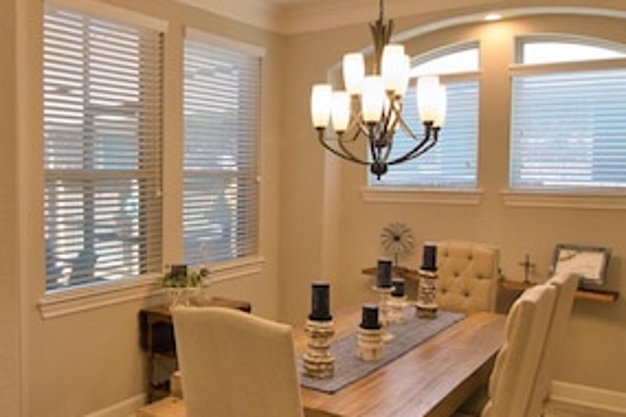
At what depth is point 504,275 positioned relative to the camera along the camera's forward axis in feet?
16.6

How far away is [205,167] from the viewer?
4.75m

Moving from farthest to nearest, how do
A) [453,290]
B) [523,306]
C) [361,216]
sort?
1. [361,216]
2. [453,290]
3. [523,306]

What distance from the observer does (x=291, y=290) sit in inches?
221

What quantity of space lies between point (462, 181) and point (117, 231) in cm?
268

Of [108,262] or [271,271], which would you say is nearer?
[108,262]

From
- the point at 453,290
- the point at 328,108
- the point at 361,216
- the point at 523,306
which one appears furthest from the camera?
the point at 361,216

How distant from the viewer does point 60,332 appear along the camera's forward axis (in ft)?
11.5

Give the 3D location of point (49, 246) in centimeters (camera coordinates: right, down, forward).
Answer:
(-149, 22, 346)

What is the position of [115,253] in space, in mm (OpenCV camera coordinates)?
(-1249, 285, 3921)

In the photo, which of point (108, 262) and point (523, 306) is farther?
point (108, 262)

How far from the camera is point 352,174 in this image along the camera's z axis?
5581 mm

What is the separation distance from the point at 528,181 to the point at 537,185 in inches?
2.5

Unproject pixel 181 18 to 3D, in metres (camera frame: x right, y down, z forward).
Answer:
(-0.92, -1.31, 4.40)

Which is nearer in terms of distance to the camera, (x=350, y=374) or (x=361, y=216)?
(x=350, y=374)

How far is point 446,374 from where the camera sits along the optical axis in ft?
9.31

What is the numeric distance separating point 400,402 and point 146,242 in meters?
2.28

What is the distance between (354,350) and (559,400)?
2402 millimetres

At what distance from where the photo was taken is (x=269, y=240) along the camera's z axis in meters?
5.51

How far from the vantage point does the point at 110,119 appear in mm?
3834

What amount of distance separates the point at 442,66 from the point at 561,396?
254 centimetres

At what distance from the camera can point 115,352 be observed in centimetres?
390

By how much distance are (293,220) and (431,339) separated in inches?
92.2
